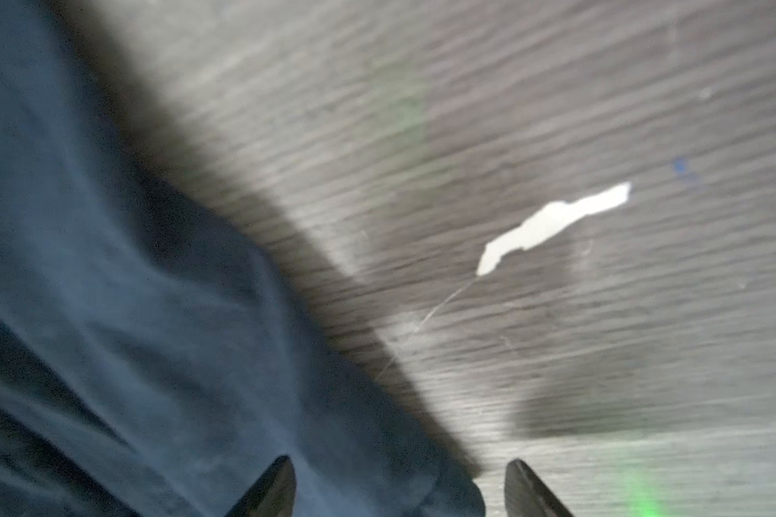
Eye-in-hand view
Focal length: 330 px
Which side edge, right or left, could the navy cloth @ column 142, row 364 reach with the shorter sideways trip? left
Is more or less of the navy cloth @ column 142, row 364 found on the photo's right half than on its left half? less
